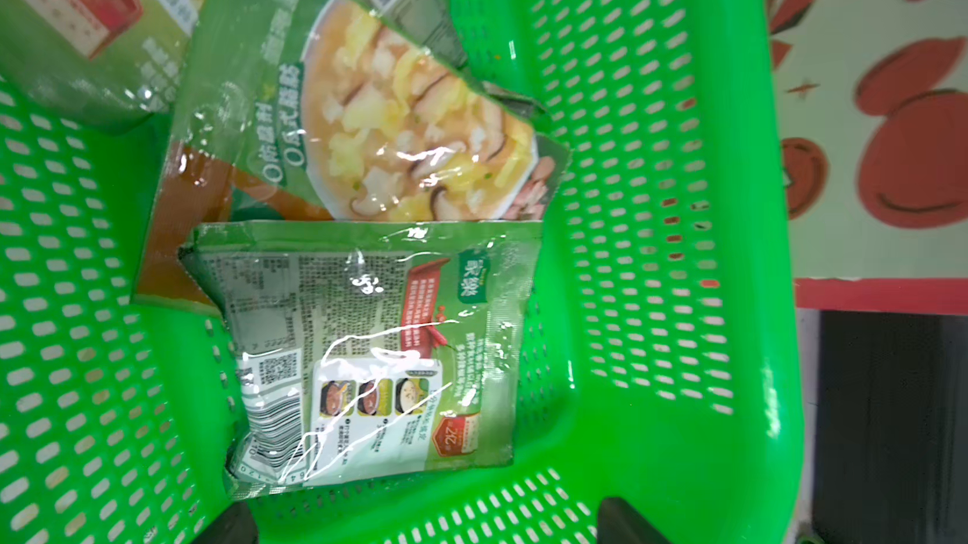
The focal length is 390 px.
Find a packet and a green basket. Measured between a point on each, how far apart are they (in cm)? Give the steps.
Packet: at (374, 315), depth ≈ 17.5 cm
Green basket: at (60, 397), depth ≈ 11.5 cm
Gap in the image plane ≈ 8.7 cm
Depth gap = 17.5 − 11.5 = 6.0 cm
Total distance = √(gap in the image plane² + depth gap²) = √(8.7² + 6.0²) = 10.6 cm
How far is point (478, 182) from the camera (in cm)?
16.4
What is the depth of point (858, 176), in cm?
14.9
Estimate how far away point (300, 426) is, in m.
0.173
